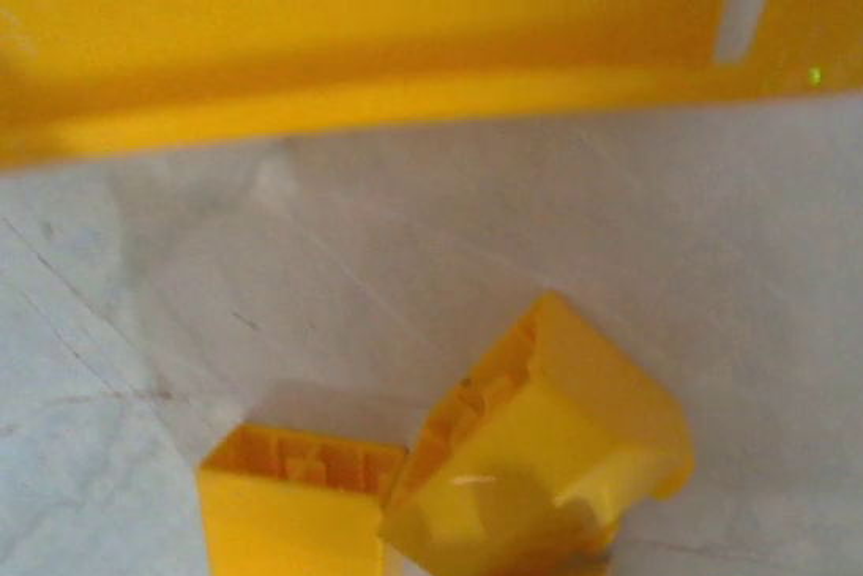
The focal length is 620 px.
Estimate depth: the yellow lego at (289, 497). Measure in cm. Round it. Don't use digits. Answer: ten centimetres
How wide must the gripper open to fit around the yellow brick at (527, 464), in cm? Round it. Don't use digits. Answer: four centimetres
